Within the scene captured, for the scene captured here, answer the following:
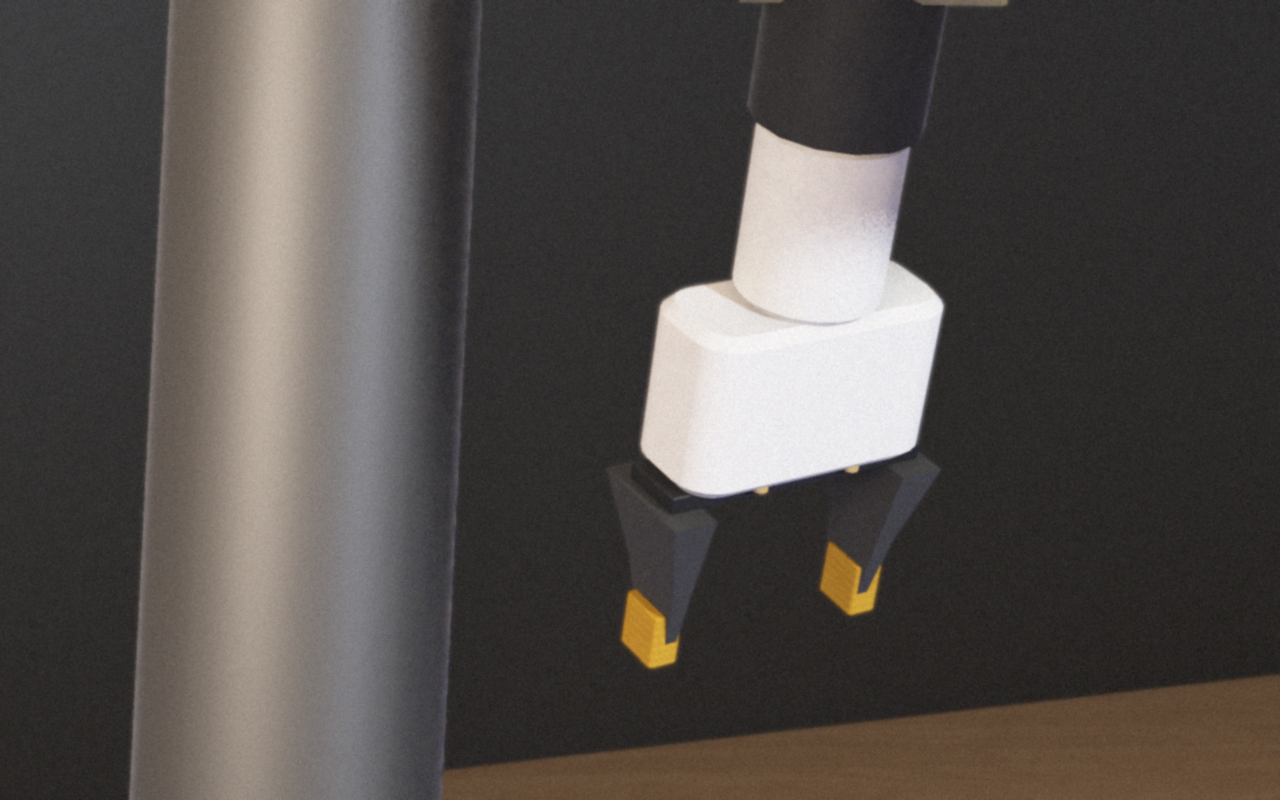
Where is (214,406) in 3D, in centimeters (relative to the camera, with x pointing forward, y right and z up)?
(41.3, -6.7, -0.1)

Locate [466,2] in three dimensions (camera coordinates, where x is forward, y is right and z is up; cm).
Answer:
(42.6, -2.8, 6.5)

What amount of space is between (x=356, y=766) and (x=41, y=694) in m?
3.608

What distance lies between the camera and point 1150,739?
4.359 m

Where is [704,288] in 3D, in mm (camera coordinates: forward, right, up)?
(775, 19, 33)

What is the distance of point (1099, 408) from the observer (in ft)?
14.796

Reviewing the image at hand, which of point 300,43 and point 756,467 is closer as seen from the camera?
point 300,43

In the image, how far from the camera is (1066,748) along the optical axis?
14.131 ft

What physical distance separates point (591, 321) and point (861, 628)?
0.731 meters

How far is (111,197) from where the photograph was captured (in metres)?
3.817

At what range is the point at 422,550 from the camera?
42.2cm

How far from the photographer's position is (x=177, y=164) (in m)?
0.420

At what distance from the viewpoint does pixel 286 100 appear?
410 millimetres

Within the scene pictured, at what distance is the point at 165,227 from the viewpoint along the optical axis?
425mm

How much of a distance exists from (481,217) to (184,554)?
3.635m

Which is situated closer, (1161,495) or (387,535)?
(387,535)

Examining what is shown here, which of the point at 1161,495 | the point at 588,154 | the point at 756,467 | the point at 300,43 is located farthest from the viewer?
the point at 1161,495

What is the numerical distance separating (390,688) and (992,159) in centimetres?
400.7

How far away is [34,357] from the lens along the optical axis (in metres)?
3.814

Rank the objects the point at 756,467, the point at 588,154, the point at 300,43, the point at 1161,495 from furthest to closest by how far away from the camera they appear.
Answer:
the point at 1161,495, the point at 588,154, the point at 756,467, the point at 300,43

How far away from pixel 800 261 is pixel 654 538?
98 mm

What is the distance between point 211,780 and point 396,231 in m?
0.091

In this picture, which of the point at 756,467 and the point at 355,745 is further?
the point at 756,467
